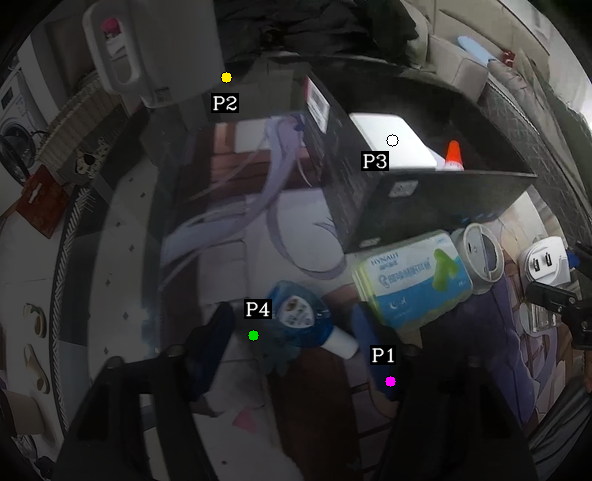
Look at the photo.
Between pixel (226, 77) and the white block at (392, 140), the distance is 32 centimetres.
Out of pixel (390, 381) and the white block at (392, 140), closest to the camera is pixel (390, 381).
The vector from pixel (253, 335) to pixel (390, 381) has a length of 8 centimetres.
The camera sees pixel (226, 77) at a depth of 29 centimetres.
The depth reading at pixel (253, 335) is 12 centimetres.
